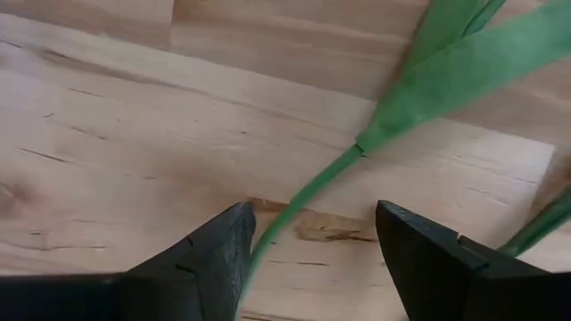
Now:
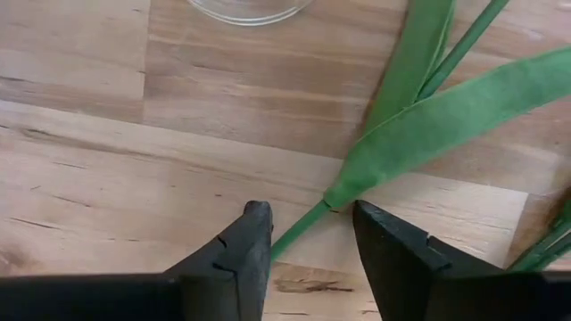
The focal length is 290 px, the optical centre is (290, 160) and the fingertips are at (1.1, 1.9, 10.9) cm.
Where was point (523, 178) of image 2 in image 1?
[551, 130]
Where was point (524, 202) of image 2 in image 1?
[550, 155]
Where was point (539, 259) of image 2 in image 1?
[562, 212]
